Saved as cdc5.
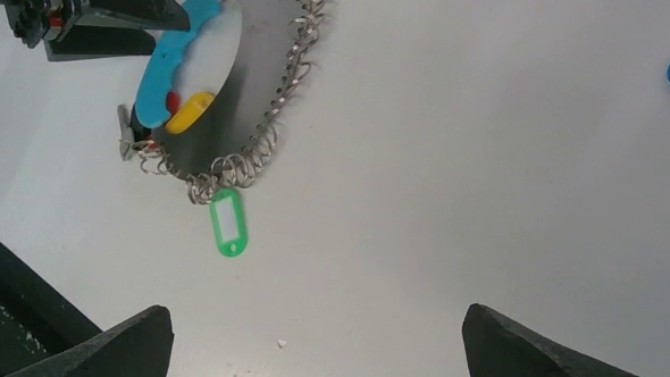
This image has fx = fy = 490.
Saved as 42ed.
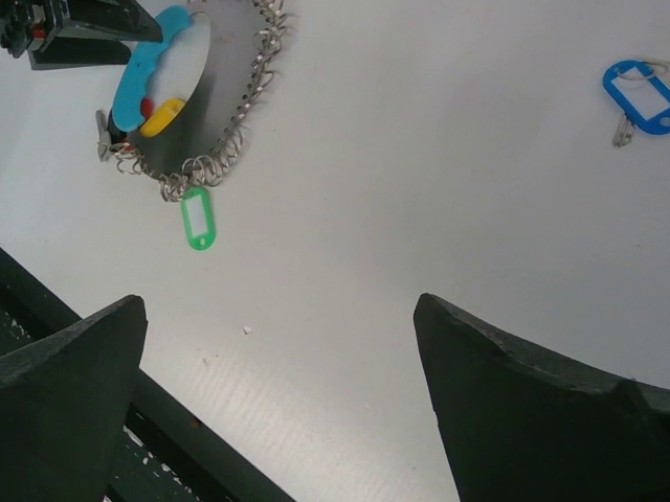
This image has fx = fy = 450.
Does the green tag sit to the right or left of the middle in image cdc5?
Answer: left
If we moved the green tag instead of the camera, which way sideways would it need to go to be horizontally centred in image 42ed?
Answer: right
